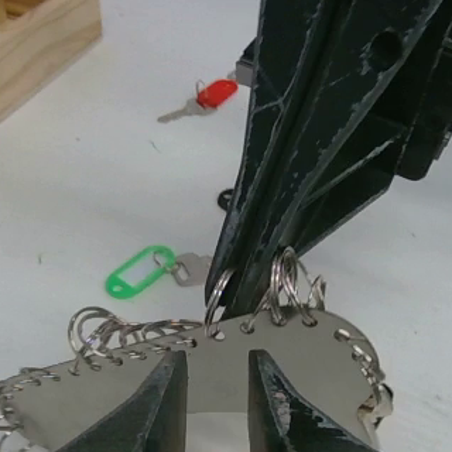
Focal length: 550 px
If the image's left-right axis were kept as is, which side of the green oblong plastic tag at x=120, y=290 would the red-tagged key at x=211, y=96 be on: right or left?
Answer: right
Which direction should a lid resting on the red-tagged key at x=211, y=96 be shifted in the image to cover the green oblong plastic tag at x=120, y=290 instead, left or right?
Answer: left
